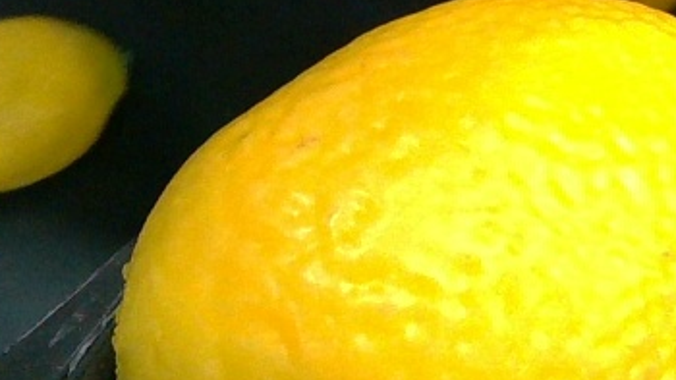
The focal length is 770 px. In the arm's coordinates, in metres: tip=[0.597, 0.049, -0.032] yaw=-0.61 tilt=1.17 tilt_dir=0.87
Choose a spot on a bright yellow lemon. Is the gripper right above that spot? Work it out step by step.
Bright yellow lemon: pixel (481, 263)
Going straight down, the gripper lands at: (463, 249)
Error right in the image ≈ -0.009 m, after correcting for the viewing angle (in raw pixels, the point is right of the landing spot)
Error up in the image ≈ -0.016 m
Image right, in the arm's axes = (cos(yaw), sin(yaw)) = (cos(-0.61), sin(-0.61)) = (0.820, -0.573)
Image up, in the arm's axes = (-sin(yaw), cos(yaw)) = (0.573, 0.820)
Move = error right · image right + error up · image up = -0.009 · (0.820, -0.573) + (-0.016) · (0.573, 0.820) = (-0.017, -0.008) m
Target = tip + move = (0.597, 0.049) + (-0.017, -0.008) = (0.580, 0.041) m
Length of the move = √((-0.017)² + (-0.008)²) = 0.019 m
Lined up (within 0.02 m)? 0.019 < 0.02, so yes
